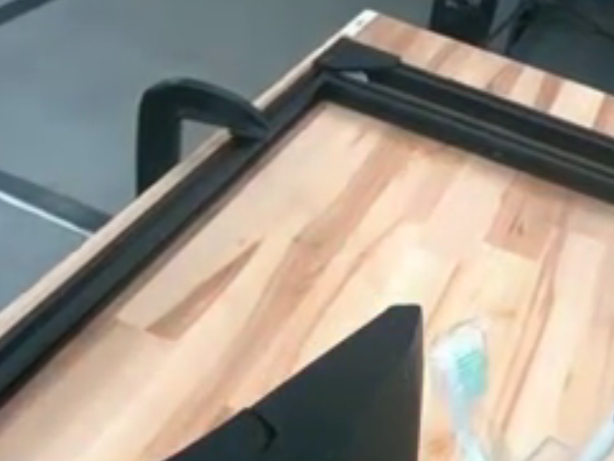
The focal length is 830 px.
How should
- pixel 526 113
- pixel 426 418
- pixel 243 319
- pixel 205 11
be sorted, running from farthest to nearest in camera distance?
pixel 205 11 → pixel 526 113 → pixel 243 319 → pixel 426 418

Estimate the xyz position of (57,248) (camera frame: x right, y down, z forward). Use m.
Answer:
(-0.495, 0.033, 1.853)

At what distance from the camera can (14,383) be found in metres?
0.476

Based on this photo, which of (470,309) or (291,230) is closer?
(470,309)

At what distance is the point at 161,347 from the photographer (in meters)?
0.509

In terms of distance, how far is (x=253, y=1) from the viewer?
9.277 feet

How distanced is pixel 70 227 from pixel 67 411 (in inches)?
58.14

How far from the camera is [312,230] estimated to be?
1.968ft

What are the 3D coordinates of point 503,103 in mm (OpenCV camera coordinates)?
(179, -116, 736)

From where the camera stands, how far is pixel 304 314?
537 mm

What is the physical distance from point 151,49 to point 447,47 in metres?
1.812

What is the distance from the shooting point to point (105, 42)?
2513 millimetres

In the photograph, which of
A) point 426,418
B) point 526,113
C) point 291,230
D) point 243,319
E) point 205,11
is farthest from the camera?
point 205,11

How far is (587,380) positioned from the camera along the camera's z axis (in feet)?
1.673

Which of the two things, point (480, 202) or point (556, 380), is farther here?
point (480, 202)

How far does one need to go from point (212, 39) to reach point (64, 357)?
7.216 feet

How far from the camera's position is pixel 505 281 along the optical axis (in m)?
0.576

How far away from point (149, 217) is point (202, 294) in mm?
71

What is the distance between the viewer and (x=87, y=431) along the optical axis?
463mm

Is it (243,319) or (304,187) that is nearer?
(243,319)

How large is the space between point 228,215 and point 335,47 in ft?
0.819

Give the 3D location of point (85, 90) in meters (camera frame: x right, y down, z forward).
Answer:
(-0.559, -0.369, 2.316)

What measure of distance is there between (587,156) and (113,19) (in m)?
2.166
